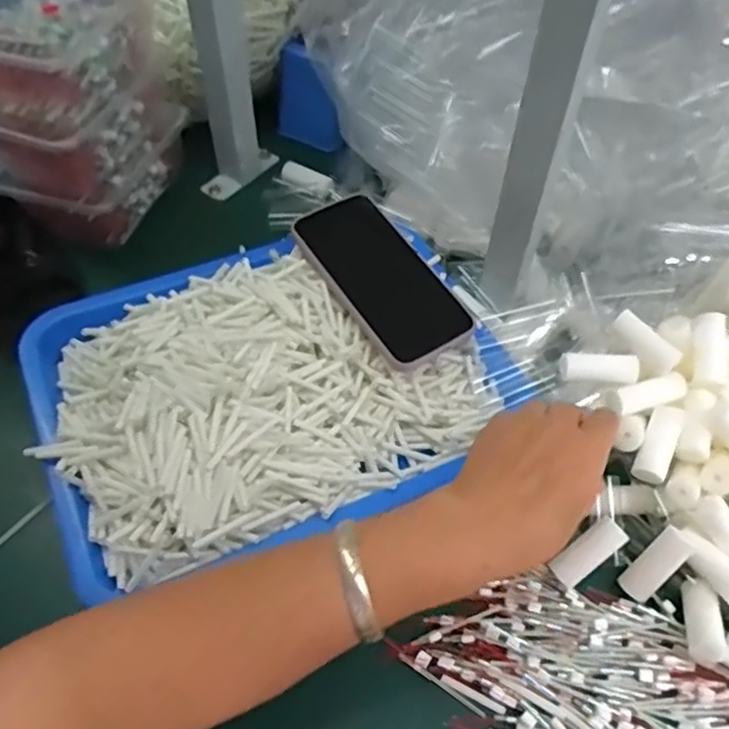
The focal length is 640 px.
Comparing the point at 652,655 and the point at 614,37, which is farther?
the point at 614,37

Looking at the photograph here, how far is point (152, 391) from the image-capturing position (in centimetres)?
41.6

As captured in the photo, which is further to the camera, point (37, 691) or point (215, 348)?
point (215, 348)

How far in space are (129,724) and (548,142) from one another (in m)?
0.396

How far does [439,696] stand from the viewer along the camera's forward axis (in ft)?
1.197

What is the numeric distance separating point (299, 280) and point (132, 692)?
310 millimetres

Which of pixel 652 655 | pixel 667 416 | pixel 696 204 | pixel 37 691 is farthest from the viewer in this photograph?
pixel 696 204

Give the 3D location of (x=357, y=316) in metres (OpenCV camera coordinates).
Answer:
(-0.005, -0.036, 0.495)

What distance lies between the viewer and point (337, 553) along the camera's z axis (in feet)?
1.032

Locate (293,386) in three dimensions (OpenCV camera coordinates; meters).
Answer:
(-0.051, 0.016, 0.463)

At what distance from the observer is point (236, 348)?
1.494 feet

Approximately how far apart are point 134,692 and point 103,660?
1.9 centimetres

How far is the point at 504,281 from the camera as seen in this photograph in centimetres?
50.4

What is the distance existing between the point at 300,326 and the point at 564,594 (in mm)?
261

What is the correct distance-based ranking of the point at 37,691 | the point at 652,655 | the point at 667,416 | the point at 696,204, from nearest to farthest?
1. the point at 37,691
2. the point at 652,655
3. the point at 667,416
4. the point at 696,204

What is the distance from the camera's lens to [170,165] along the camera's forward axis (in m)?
0.619

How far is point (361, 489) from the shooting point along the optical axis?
1.398 ft

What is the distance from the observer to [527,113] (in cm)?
41.0

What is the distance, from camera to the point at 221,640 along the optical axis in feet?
0.953

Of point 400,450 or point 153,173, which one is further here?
point 153,173

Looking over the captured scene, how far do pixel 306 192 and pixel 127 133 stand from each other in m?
0.160

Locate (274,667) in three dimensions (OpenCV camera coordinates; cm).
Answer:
(-4.3, 14.6, 30.3)

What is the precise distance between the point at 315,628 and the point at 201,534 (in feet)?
0.365
